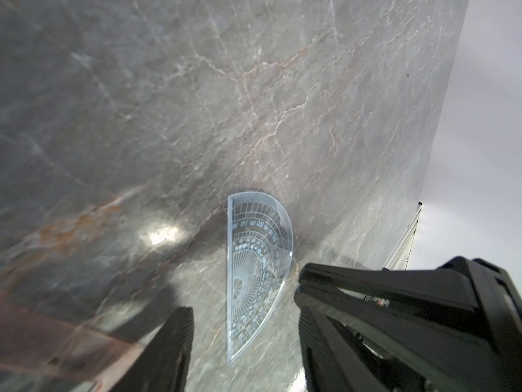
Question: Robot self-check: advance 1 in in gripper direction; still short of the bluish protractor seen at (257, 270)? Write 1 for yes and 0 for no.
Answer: 1

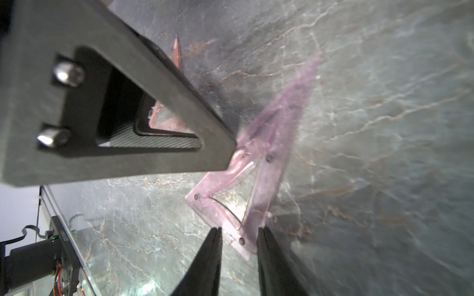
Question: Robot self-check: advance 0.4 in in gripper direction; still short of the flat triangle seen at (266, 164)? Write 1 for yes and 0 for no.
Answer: 1

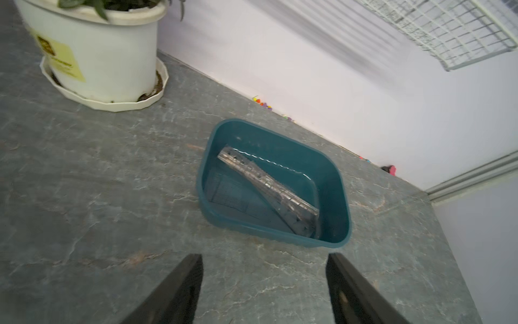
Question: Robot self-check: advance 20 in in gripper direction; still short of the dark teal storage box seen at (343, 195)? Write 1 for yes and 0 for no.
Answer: 0

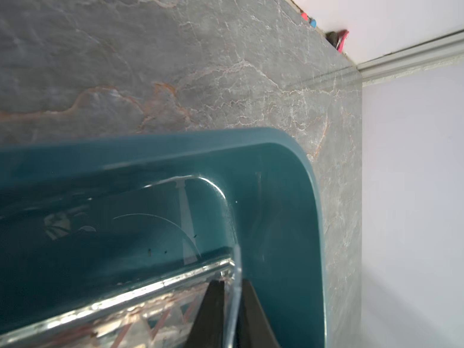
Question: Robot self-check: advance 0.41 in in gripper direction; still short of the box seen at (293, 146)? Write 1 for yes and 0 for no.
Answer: 1

